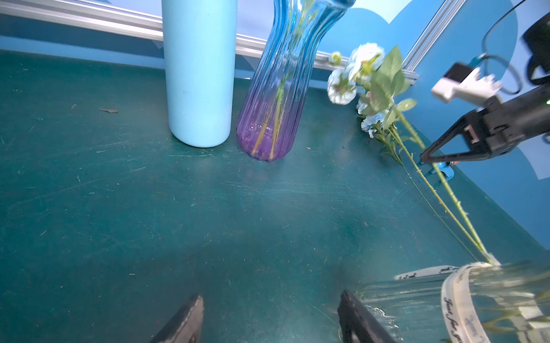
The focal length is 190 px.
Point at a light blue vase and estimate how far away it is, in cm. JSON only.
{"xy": [199, 24], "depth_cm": 19.3}
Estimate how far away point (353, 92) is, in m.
0.39
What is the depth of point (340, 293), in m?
0.24
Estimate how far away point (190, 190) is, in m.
0.26
